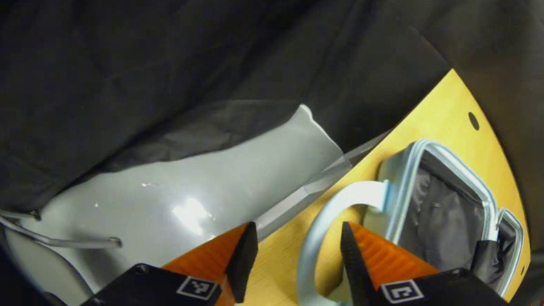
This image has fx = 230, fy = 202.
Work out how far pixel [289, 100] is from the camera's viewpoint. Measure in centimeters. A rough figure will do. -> That's 89cm.
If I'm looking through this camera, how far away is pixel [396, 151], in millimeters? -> Looks like 279mm.
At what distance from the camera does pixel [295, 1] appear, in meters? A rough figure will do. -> 0.43m, roughly.
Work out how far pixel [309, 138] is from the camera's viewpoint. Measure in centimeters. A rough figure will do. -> Somewhere near 104cm.
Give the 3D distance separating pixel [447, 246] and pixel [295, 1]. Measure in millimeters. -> 619mm or so.
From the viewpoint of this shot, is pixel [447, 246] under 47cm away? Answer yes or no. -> Yes.
